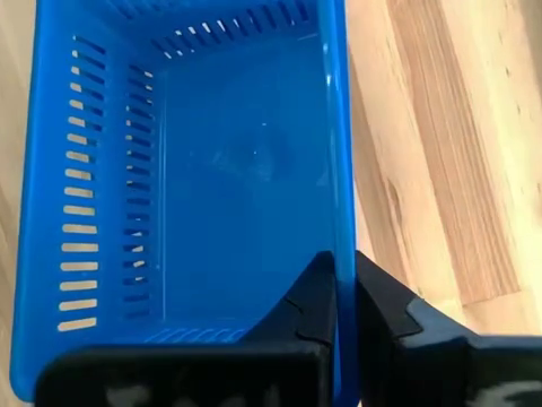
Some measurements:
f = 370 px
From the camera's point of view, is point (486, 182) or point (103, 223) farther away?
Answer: Point (486, 182)
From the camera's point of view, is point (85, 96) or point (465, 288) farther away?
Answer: Point (465, 288)
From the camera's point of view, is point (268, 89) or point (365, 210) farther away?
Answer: Point (365, 210)
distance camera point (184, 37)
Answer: 18.7 centimetres
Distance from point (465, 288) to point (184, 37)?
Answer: 21.3 centimetres
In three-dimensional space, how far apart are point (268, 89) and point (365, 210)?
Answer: 9.0 centimetres
